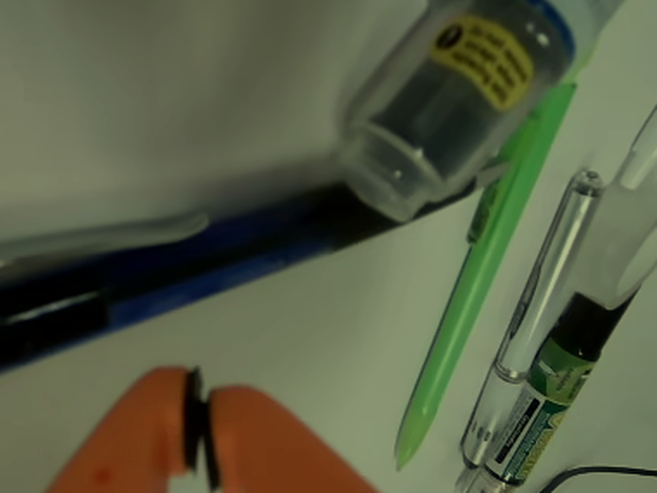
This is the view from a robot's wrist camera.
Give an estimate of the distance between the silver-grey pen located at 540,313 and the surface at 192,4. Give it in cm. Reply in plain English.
The 3D distance between the silver-grey pen located at 540,313 and the surface at 192,4 comes to 16.8cm.

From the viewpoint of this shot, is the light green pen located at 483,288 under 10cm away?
no

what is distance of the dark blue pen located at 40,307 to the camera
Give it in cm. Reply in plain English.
Measured from the camera, the dark blue pen located at 40,307 is 6.7cm away.

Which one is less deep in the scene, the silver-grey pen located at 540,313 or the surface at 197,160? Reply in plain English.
Comparing the silver-grey pen located at 540,313 with the surface at 197,160, the nearer to the camera is the surface at 197,160.

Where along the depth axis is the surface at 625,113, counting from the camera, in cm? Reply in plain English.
Measured from the camera, the surface at 625,113 is 18.0cm away.

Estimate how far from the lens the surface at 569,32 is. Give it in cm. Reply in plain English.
The depth of the surface at 569,32 is 8.7cm.

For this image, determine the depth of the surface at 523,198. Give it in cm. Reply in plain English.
Looking through the camera, the surface at 523,198 is about 14.8cm away.

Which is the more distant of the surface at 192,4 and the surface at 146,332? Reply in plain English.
From the camera's viewpoint, the farther of the surface at 192,4 and the surface at 146,332 is the surface at 146,332.

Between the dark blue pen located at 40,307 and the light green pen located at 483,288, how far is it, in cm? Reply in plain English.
Going straight from the light green pen located at 483,288 to the dark blue pen located at 40,307 covers 12.0cm.

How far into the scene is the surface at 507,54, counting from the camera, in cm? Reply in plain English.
In this image, the depth of the surface at 507,54 is roughly 8.5cm.

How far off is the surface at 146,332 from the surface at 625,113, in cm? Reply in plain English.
Straight-line distance, the surface at 625,113 to the surface at 146,332: 15.3cm.

